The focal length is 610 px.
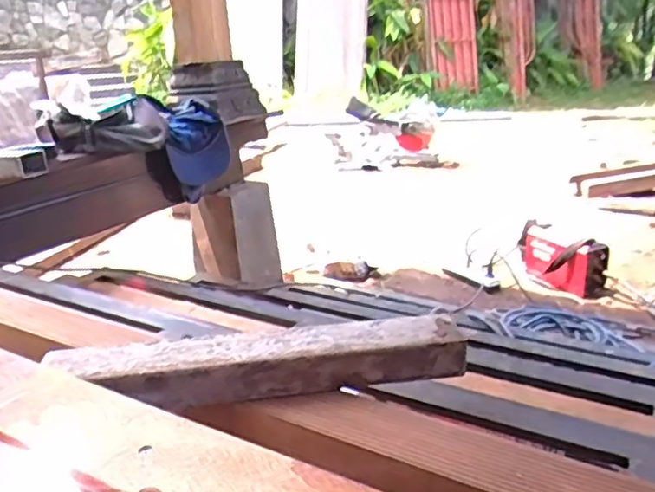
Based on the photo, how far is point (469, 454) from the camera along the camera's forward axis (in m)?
0.45

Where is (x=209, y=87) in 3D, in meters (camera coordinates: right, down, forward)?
(-0.281, -0.377, 1.455)

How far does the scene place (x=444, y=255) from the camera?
2.12 metres

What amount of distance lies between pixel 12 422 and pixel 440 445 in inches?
11.72

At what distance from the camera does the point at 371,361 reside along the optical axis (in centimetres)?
53.7

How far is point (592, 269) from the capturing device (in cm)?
183.8

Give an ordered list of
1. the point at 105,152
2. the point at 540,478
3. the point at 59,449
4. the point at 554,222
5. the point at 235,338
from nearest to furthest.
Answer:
the point at 59,449
the point at 540,478
the point at 235,338
the point at 105,152
the point at 554,222

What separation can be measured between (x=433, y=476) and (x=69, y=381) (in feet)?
0.86

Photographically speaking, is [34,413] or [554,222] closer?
[34,413]

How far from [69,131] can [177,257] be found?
107.6 cm

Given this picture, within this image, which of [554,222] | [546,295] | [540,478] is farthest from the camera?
[554,222]

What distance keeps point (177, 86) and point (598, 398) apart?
114.6 centimetres

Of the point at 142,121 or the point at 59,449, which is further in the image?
the point at 142,121

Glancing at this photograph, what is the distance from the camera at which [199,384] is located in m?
0.52

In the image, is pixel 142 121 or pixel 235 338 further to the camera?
pixel 142 121

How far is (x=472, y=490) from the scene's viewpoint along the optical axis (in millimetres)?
424

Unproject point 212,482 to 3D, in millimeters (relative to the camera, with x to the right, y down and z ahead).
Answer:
(-60, 125, 322)

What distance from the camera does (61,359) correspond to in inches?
20.83

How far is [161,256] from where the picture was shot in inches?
90.82

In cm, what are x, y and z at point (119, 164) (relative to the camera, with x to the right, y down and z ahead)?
(-48.8, -19.2, 143.7)

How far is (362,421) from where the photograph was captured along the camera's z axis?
0.50m

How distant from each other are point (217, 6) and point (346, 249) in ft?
3.41

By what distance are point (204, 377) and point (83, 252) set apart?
84.10 inches
